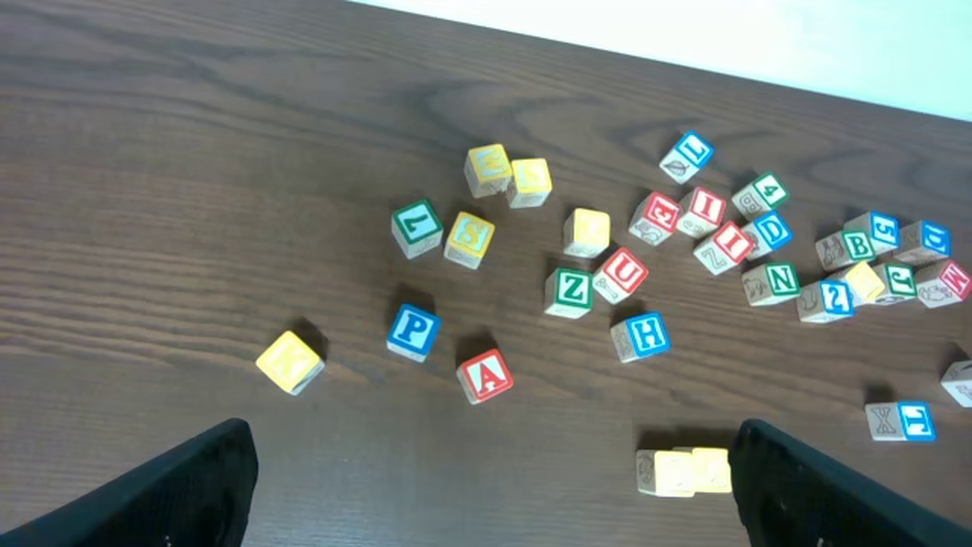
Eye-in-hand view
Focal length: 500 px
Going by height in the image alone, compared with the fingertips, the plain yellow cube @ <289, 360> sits higher.
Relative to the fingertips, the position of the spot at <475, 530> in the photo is lower.
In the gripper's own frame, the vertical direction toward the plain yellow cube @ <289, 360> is down.
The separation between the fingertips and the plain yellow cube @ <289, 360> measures 26.9 cm.
